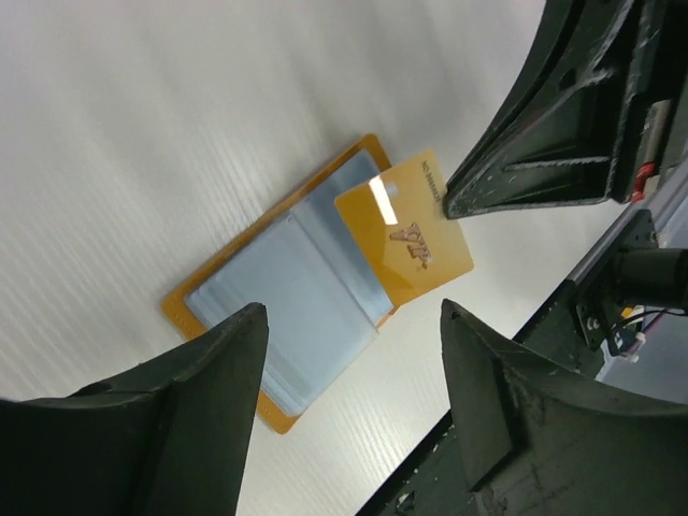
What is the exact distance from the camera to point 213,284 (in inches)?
8.25

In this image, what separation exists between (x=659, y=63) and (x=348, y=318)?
0.637 feet

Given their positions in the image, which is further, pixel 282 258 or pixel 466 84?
pixel 466 84

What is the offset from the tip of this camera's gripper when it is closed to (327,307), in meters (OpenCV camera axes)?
(-0.014, 0.009, 0.095)

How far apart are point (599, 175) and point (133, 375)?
216mm

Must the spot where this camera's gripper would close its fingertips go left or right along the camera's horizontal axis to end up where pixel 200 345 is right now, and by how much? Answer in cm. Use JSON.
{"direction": "left", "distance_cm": 3.7}

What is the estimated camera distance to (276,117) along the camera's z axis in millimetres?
235

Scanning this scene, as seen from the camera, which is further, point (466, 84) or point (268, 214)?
point (466, 84)

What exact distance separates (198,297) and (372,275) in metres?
0.105

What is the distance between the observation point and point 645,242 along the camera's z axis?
49.5cm

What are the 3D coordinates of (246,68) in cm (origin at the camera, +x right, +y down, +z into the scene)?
(-5.5, -10.2, 22.4)

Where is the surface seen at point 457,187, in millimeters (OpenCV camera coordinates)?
(54, -36, 212)

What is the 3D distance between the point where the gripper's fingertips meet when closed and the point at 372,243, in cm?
7.8

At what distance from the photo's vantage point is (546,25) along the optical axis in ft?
0.649

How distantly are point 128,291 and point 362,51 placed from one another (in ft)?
0.652

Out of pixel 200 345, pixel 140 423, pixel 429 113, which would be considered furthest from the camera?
pixel 429 113

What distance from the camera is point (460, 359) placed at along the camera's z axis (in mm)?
118

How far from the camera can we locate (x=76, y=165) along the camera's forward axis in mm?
182

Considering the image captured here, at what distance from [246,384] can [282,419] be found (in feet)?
0.429

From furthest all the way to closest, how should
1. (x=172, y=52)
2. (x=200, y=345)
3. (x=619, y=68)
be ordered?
(x=172, y=52) → (x=619, y=68) → (x=200, y=345)

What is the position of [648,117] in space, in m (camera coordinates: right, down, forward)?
(0.128, -0.061, 0.178)

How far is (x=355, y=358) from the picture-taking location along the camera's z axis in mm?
257

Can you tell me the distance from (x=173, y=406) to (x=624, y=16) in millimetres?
201

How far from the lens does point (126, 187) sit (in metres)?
0.193

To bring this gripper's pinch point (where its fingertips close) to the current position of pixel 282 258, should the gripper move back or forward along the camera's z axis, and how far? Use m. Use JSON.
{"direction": "forward", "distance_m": 0.079}

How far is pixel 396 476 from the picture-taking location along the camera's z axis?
0.296 m
